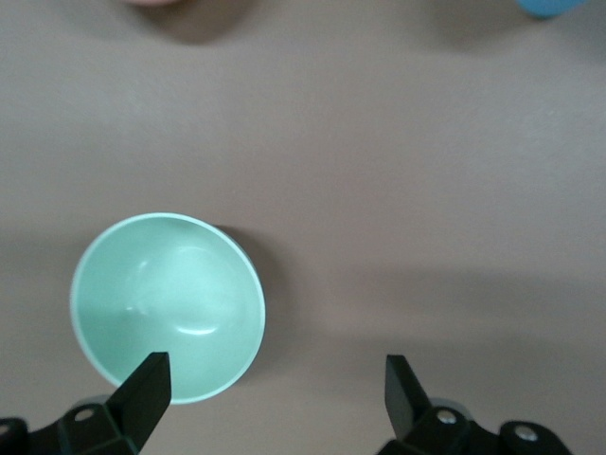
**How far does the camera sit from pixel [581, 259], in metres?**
Approximately 0.280 m.

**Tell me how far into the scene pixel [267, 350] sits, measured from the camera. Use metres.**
0.303 m.

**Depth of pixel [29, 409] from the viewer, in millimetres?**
It's 322 mm away.

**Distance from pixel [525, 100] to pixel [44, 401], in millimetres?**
It's about 467 mm.

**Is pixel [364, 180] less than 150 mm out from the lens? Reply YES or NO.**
NO

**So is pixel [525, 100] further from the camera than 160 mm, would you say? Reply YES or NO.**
YES

